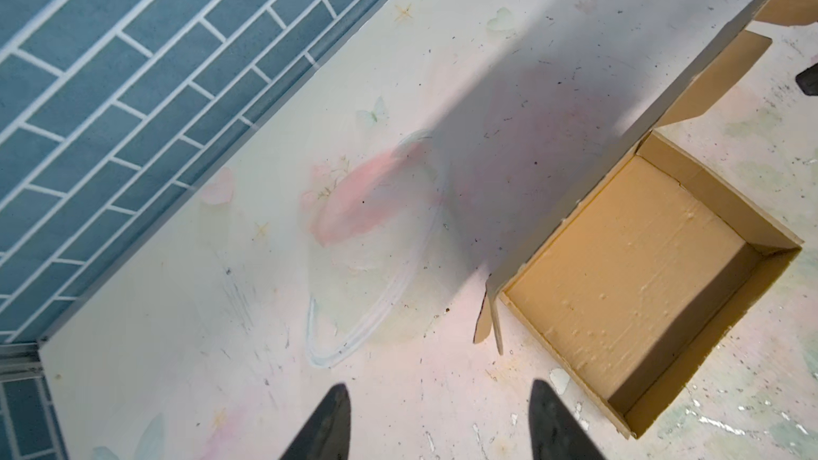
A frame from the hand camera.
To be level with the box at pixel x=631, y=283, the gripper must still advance 20 centimetres.
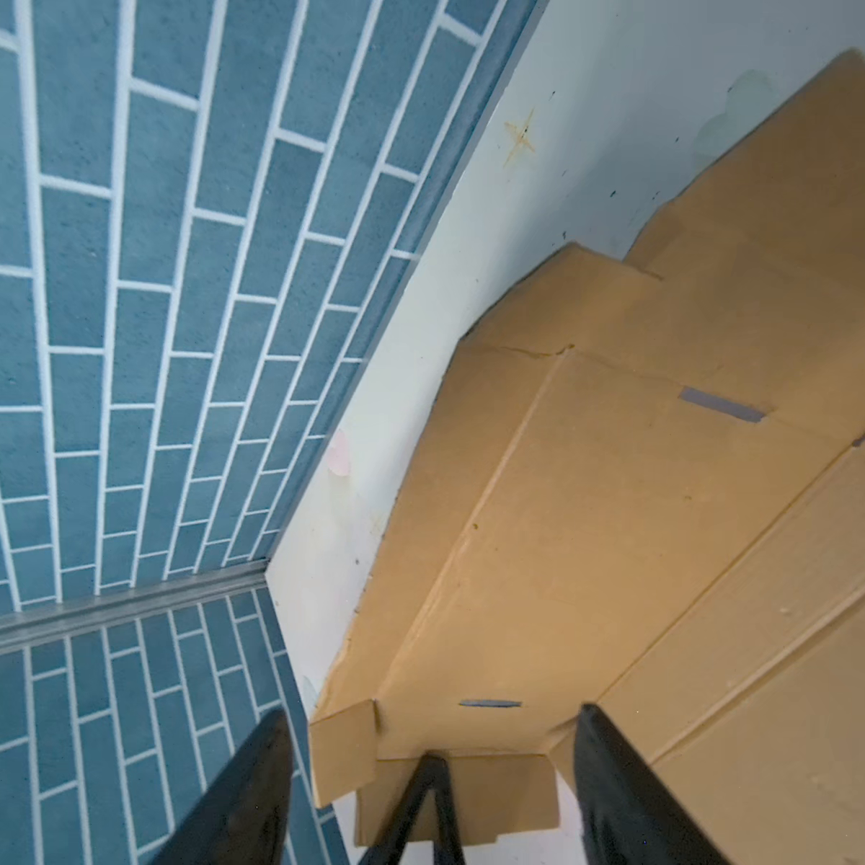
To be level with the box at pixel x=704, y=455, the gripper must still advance 11 centimetres.
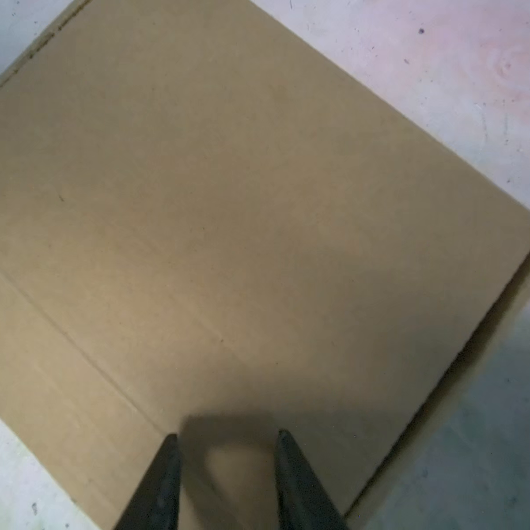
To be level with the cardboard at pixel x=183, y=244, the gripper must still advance 4 centimetres.
